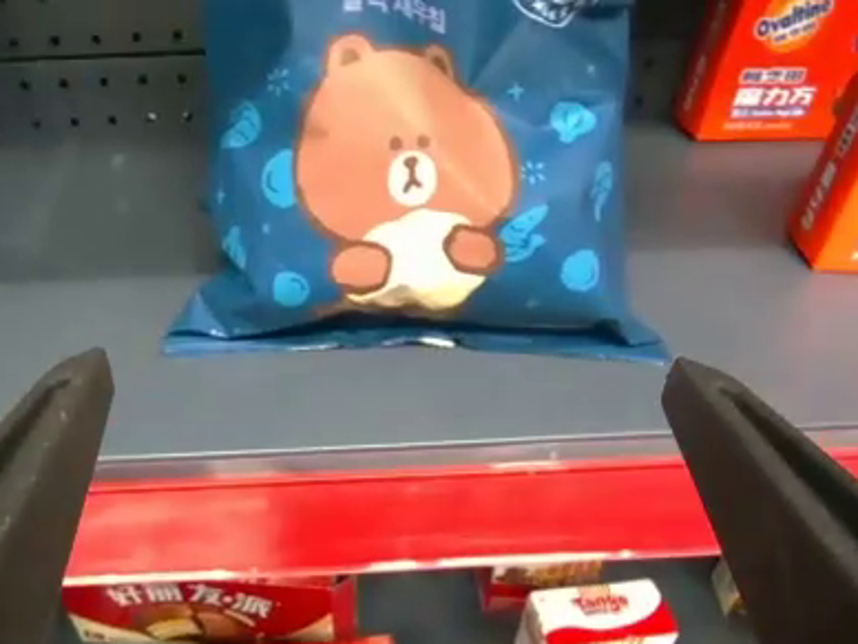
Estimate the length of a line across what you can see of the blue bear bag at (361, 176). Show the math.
Physical size ≈ 15.5 cm
Edge pixels: (213, 174), (622, 180)
Size in pixels = √((622 − 213)² + (180 − 174)²) = 409 px
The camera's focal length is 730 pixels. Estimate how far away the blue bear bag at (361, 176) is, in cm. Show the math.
Distance = focal length × physical size ÷ size in pixels = 730 × 15.5 ÷ 409 = 27.7 cm
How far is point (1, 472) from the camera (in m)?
0.093
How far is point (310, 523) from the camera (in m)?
0.262
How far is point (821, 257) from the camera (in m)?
0.332
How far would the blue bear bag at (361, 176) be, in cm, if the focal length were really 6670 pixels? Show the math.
Distance = focal length × physical size ÷ size in pixels = 6670 × 15.5 ÷ 409 = 252.8 cm
